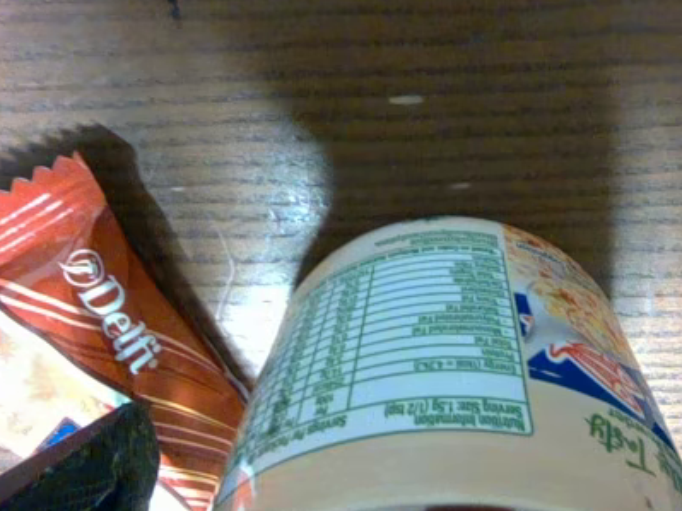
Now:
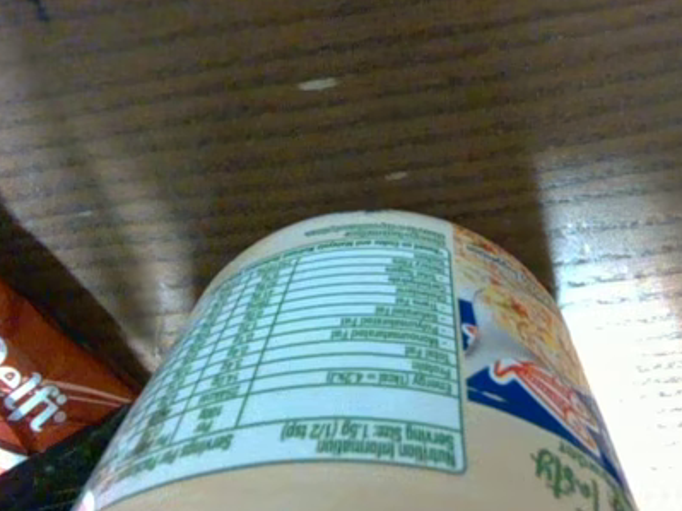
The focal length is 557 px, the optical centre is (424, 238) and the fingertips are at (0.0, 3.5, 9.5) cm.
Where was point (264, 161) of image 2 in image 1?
[347, 161]
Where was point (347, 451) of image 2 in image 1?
[439, 422]
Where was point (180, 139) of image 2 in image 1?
[276, 133]
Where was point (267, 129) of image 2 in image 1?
[355, 133]
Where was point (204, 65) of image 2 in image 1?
[309, 73]
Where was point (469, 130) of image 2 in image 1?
[530, 153]
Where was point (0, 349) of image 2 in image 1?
[119, 296]
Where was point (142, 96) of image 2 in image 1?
[250, 93]
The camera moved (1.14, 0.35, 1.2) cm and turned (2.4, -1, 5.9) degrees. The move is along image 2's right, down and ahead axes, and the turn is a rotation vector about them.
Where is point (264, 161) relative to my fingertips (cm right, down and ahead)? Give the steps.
Same point in image 1: (347, 161)
Lens distortion: small
Without the rotation = (347, 161) rotated by (-2.4, 1, -5.9) degrees = (351, 193)
Disparity in x = 351 − 264 = 87 px
Pixels from centre = 351 − 424 = -73 px
Depth = (focal length × move right − pixels from centre × move ahead) ÷ disparity = (557 × 1.14 − (-73) × 1.2) ÷ 87 = (634.98 − (-87.6)) ÷ 87 = 722.58 ÷ 87 = 8.3 cm
Right of the camera = (x − centre x) × depth ÷ focal length = (264 − 424) × 8.3 ÷ 557 = -2.4 cm
Down from the camera = (y − centre y) × depth ÷ focal length = (161 − 238) × 8.3 ÷ 557 = -1.1 cm
Offset = (right, down, depth) − fingertips = (-2.4, -1.1, 8.3) − (0.0, 3.5, 9.5) = (-2.4, -4.6, -1.2) cm
Between the fingers? no
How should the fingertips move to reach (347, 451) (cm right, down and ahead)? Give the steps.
Same point in image 1: (439, 422)
Lens distortion: small
Without the rotation = (439, 422) rotated by (-2.4, 1, -5.9) degrees = (469, 445)
Disparity in x = 469 − 347 = 122 px
Pixels from centre = 469 − 424 = 45 px
Depth = (focal length × move right − pixels from centre × move ahead) ÷ disparity = (557 × 1.14 − 45 × 1.2) ÷ 122 = (634.98 − 54) ÷ 122 = 580.98 ÷ 122 = 4.8 cm
Right of the camera = (x − centre x) × depth ÷ focal length = (347 − 424) × 4.8 ÷ 557 = -0.7 cm
Down from the camera = (y − centre y) × depth ÷ focal length = (451 − 238) × 4.8 ÷ 557 = 1.8 cm
Offset = (right, down, depth) − fingertips = (-0.7, 1.8, 4.8) − (0.0, 3.5, 9.5) = (-0.7, -1.7, -4.7) cm
Between the fingers? no
